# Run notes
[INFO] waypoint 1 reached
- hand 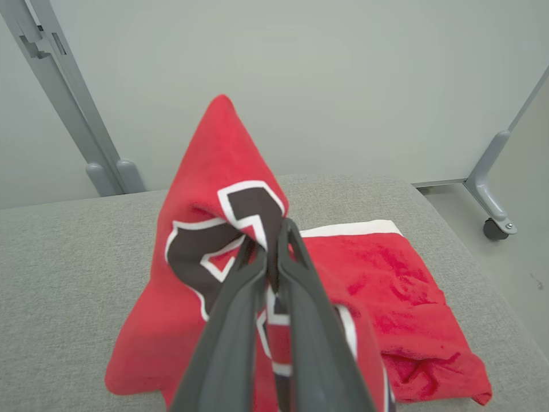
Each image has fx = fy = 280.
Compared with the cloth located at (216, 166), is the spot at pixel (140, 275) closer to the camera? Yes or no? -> no
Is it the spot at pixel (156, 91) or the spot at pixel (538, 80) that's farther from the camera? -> the spot at pixel (538, 80)
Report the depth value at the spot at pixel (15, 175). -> 60.2 cm
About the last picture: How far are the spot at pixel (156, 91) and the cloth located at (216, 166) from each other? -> 52.3 cm
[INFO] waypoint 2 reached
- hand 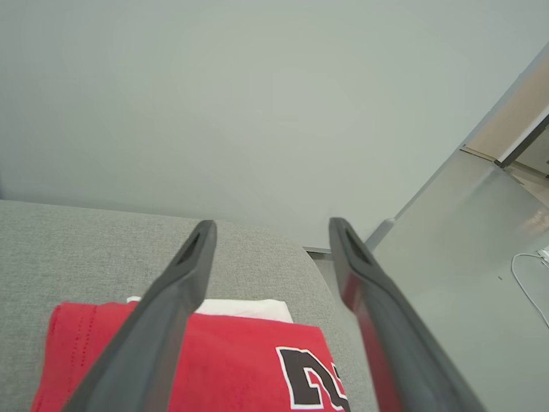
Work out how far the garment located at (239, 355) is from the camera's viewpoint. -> 19.8 cm
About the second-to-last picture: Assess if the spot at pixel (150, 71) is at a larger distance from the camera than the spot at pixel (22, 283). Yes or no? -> yes
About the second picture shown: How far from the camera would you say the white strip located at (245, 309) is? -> 25.2 cm
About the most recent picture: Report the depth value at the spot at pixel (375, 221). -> 84.2 cm
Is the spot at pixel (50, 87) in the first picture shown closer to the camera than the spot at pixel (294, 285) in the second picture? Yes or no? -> no
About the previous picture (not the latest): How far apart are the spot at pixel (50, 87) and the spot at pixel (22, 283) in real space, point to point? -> 40.3 cm
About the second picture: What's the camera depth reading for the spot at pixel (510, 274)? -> 158.1 cm
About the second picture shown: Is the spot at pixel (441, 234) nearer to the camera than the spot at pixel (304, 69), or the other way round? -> the spot at pixel (304, 69)
